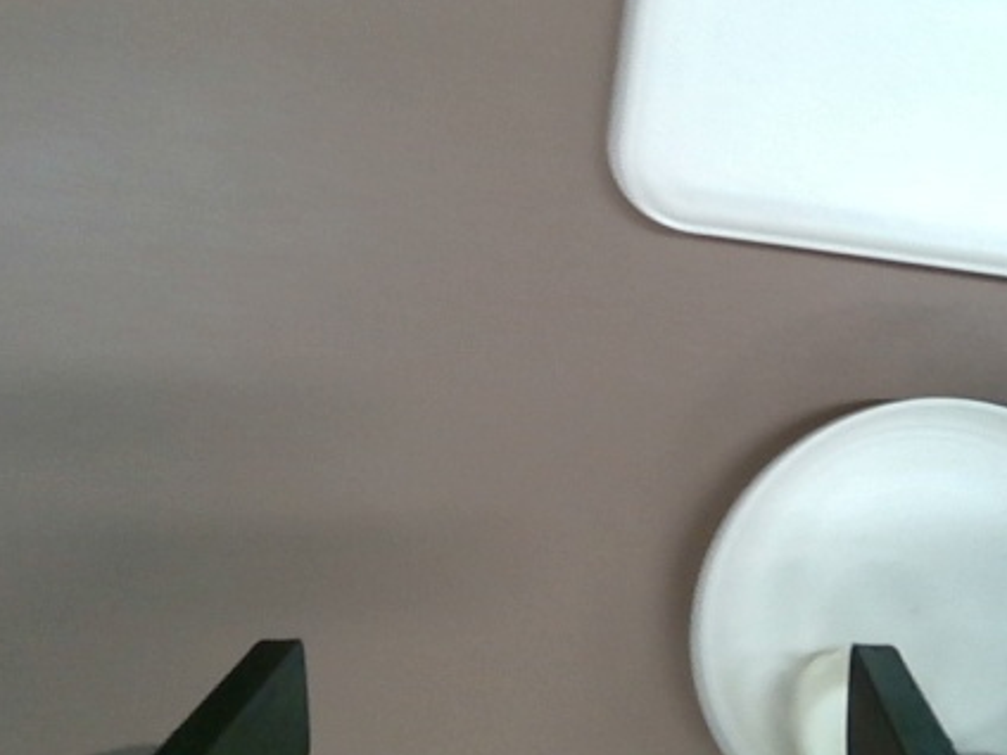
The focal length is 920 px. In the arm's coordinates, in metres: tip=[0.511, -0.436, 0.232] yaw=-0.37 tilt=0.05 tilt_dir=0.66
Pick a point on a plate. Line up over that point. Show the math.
Plate: at (946, 530)
Going straight down, the gripper lands at: (597, 471)
Gap right in the image ≈ 0.152 m
Gap up in the image ≈ -0.031 m
Image right, in the arm's axes = (cos(yaw), sin(yaw)) = (cos(-0.37), sin(-0.37)) = (0.932, -0.362)
Image up, in the arm's axes = (-sin(yaw), cos(yaw)) = (0.362, 0.932)
Move = gap right × image right + gap up × image up = 0.152 × (0.932, -0.362) + (-0.031) × (0.362, 0.932) = (0.130, -0.084) m
New position = tip + move = (0.511, -0.436) + (0.130, -0.084) = (0.641, -0.520) m
Distance to move = √(0.130² + (-0.084)²) = 0.155 m
Lined up before the move (within 0.02 m)? 0.155 ≥ 0.02, so no
